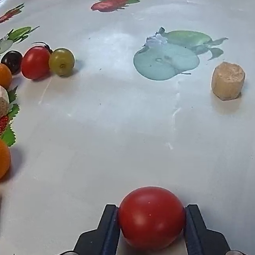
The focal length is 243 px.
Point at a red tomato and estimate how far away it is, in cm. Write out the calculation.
Pixel: (152, 216)
Edge pixels: (118, 218), (185, 218)
Size in the image = 185 - 118 = 67 px
Real size ≈ 3.2 cm
Depth = focal length · real size / size in the image = 243 · 3.2 / 67 = 11.6 cm
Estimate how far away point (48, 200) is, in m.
0.145
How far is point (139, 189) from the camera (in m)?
0.120
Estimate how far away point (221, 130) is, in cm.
16.0
